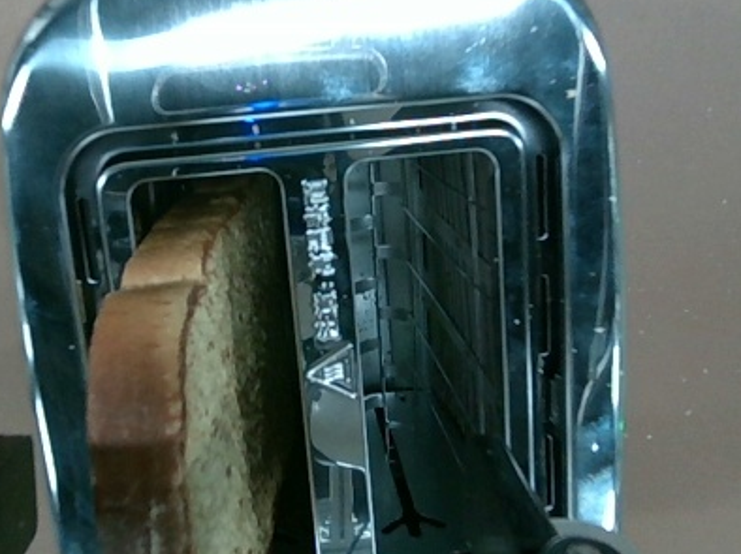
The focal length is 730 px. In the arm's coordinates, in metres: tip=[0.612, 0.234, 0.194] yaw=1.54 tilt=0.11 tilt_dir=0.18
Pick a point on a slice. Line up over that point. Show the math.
Slice: pixel (192, 415)
Going straight down, the gripper lands at: (256, 390)
Offset right in the image ≈ -0.011 m
Offset up in the image ≈ 0.018 m (as if seen from straight overhead; perspective puts the point's pixel below the landing spot)
Image right, in the arm's axes = (cos(yaw), sin(yaw)) = (cos(1.54), sin(1.54)) = (0.031, 1.000)
Image up, in the arm's axes = (-sin(yaw), cos(yaw)) = (-1.000, 0.031)
Move = offset right × image right + offset up × image up = -0.011 × (0.031, 1.000) + 0.018 × (-1.000, 0.031) = (-0.018, -0.010) m
New position = tip + move = (0.612, 0.234) + (-0.018, -0.010) = (0.594, 0.224) m
Length of the move = √((-0.018)² + (-0.010)²) = 0.021 m
Lined up before moving (within 0.02 m)? 0.021 ≥ 0.02, so no
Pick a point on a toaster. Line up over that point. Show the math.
Toaster: pixel (401, 72)
Going straight down, the gripper lands at: (256, 390)
Offset right in the image ≈ 0.036 m
Offset up in the image ≈ 0.083 m
Image right, in the arm's axes = (cos(yaw), sin(yaw)) = (cos(1.54), sin(1.54)) = (0.031, 1.000)
Image up, in the arm's axes = (-sin(yaw), cos(yaw)) = (-1.000, 0.031)
Move = offset right × image right + offset up × image up = 0.036 × (0.031, 1.000) + 0.083 × (-1.000, 0.031) = (-0.082, 0.039) m
New position = tip + move = (0.612, 0.234) + (-0.082, 0.039) = (0.530, 0.273) m
Length of the move = √((-0.082)² + 0.039²) = 0.091 m
Lined up before moving (within 0.02 m)? 0.091 ≥ 0.02, so no
